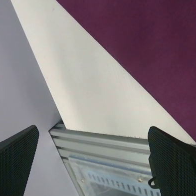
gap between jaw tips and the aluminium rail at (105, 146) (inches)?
It measures 7.9 in.
